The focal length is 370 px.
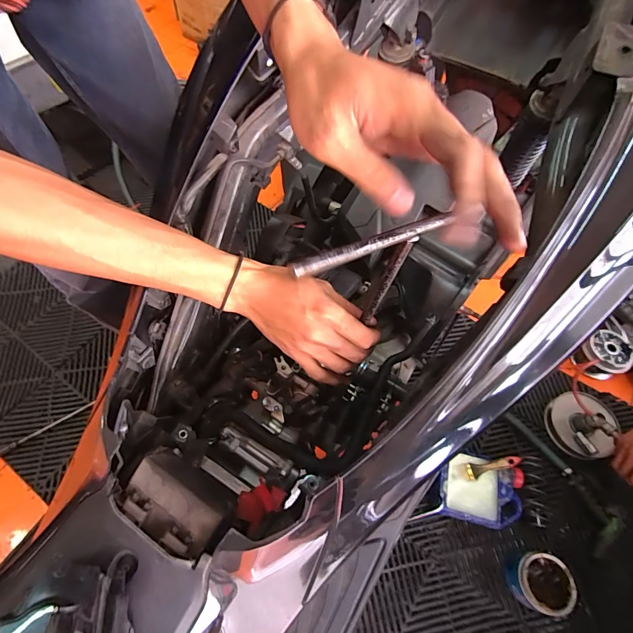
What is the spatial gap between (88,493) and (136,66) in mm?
518

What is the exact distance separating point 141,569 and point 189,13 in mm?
1935

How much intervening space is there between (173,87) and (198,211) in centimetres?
25.4

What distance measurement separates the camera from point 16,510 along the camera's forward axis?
2.580 ft

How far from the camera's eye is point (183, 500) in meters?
0.32

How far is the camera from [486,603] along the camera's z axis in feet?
2.45

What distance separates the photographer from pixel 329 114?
0.20 m

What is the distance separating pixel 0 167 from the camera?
0.26 metres

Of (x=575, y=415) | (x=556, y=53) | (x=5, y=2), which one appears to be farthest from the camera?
(x=575, y=415)

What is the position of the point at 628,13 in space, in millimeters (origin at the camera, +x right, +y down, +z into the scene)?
(327, -318, 383)

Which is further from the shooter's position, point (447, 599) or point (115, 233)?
point (447, 599)

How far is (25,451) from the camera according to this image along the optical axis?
83.9 centimetres

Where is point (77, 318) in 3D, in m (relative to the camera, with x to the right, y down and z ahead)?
(-0.669, 0.005, 1.024)

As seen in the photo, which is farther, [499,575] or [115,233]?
[499,575]

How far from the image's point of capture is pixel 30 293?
105.7 centimetres

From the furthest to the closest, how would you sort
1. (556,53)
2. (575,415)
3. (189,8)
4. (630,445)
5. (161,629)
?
(189,8) → (575,415) → (630,445) → (556,53) → (161,629)

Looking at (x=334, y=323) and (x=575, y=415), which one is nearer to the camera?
(x=334, y=323)

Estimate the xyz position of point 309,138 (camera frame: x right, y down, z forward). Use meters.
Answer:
(-0.004, -0.103, 0.212)

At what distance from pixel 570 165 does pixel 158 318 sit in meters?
0.48

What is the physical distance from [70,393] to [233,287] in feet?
2.65

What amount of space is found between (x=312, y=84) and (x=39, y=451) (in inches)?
39.39

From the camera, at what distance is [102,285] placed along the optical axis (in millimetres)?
616

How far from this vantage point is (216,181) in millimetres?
437
